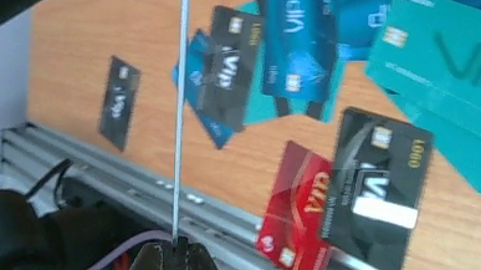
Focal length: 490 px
Q1. Supposing the image were spun a quarter turn four times, would the black card at (382, 154) lie to the left or right of the teal VIP card at (476, 67)?
a. right
b. left
A1. b

Q2. To have a horizontal scan of the image reach the teal VIP card at (476, 67) before the black card at (382, 154), should it begin at the right or left edge?
a. left
b. right
A2. b

